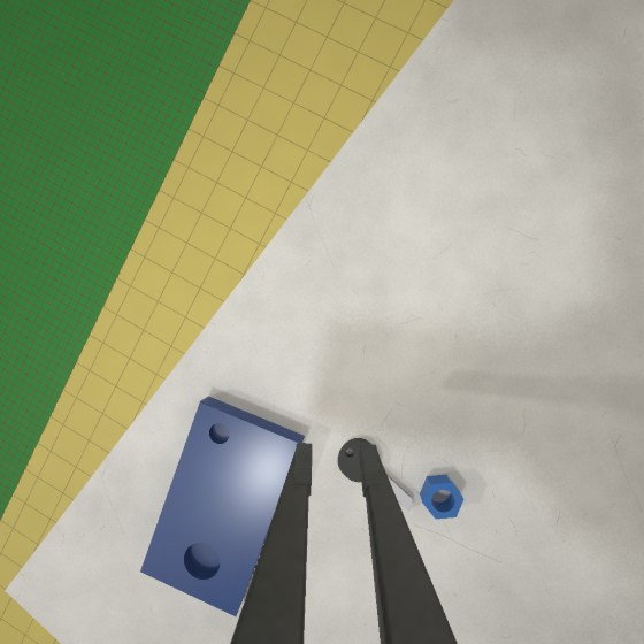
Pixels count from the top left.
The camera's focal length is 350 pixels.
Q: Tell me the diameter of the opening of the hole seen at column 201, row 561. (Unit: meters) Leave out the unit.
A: 0.02
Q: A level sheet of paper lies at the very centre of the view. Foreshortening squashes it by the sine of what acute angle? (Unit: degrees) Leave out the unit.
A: 83
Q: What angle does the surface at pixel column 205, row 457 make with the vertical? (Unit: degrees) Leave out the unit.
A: 90
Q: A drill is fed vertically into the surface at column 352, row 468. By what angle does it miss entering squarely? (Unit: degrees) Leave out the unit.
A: 0
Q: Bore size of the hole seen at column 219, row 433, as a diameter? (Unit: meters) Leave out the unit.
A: 0.01
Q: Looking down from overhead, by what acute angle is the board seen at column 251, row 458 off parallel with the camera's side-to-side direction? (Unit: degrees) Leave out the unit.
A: 69
